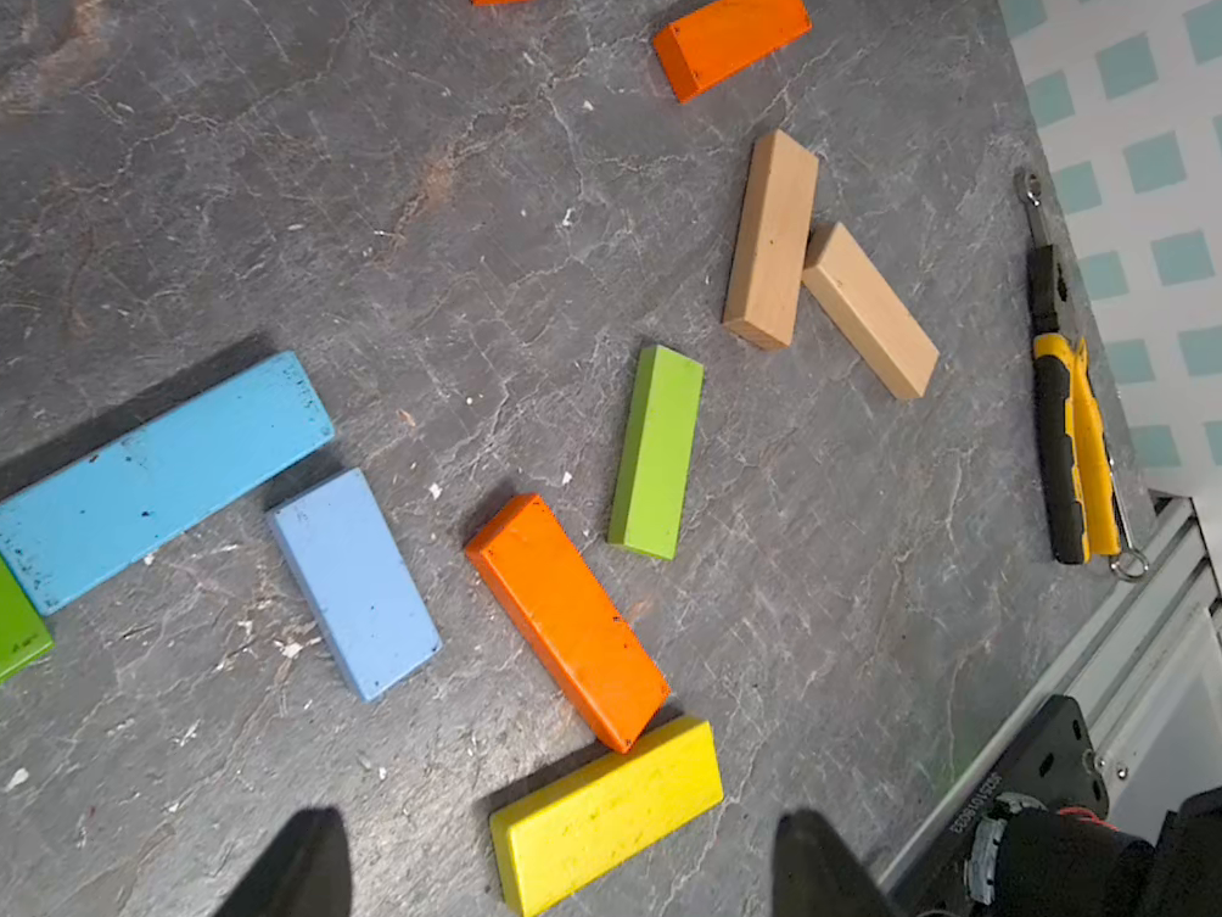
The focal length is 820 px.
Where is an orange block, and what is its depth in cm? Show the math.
Location: (532, 566)
Edges: (496, 516), (645, 726)
Span in the image = √((645 - 496)² + (726 - 516)²) = 257 px
Real span ≈ 9.1 cm
Depth = focal length × real span / span in the image = 820 × 9.1 / 257 = 29.0 cm
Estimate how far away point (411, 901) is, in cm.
25.4
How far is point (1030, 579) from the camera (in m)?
0.456
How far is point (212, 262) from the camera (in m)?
0.246
